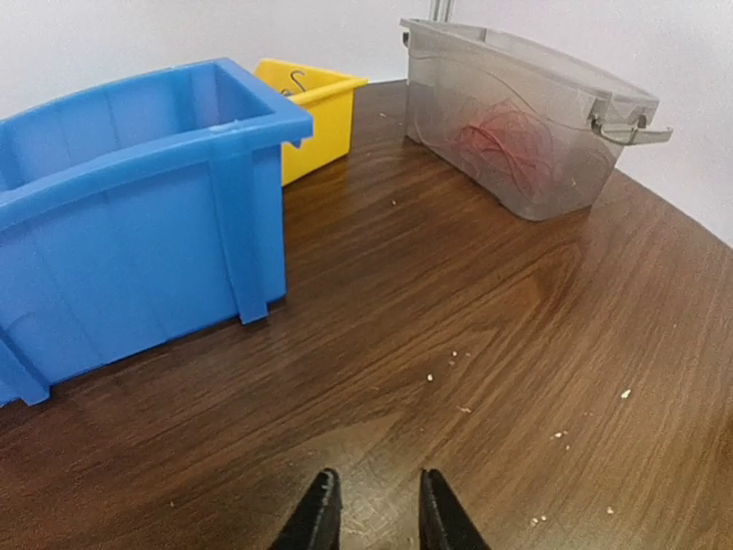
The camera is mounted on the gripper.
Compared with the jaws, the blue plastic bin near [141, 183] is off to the left.
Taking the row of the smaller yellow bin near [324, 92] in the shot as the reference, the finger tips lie below it.
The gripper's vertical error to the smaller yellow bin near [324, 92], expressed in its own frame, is 11 centimeters up.
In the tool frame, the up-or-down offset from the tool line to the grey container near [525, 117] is 10 centimeters up.
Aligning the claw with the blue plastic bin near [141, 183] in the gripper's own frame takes 9 centimeters left and 7 centimeters up.
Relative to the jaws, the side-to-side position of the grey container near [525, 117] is 11 centimeters right.
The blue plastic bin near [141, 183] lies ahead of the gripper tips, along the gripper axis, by 7 centimeters.
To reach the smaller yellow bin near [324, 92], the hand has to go left.
